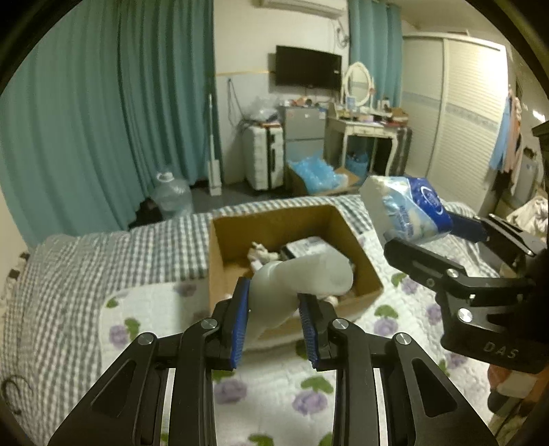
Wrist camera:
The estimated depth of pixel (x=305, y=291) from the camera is 100 millimetres.
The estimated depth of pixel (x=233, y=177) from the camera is 2110 millimetres.
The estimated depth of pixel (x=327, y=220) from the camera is 368 millimetres.
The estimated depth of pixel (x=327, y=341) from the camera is 68 millimetres.
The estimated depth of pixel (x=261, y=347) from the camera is 247 millimetres.
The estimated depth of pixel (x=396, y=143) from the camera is 1860 millimetres.
